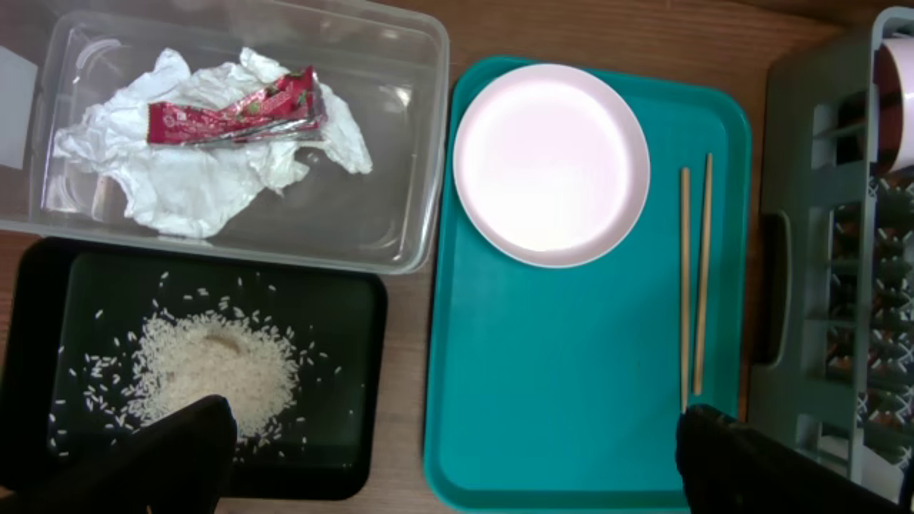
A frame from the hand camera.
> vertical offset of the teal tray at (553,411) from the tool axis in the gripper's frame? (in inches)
down by 9.8 inches
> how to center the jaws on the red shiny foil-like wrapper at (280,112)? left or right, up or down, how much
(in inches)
left by 5.5 inches / up by 0.6 inches
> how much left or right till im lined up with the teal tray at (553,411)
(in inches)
right by 3.5 inches
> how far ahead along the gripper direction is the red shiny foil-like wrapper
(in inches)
about 12.0 inches
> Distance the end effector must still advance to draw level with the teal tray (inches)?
about 10.2 inches
